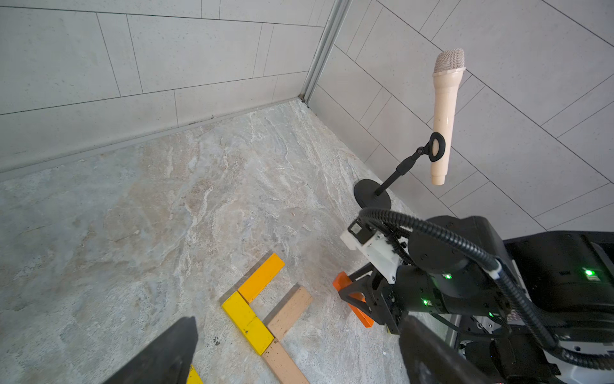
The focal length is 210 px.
[request] gap between jaw tips and the yellow block located at column 248, row 323?
Options: 0.385 m | 0.778 m | 0.547 m | 0.271 m
[reply] 0.271 m
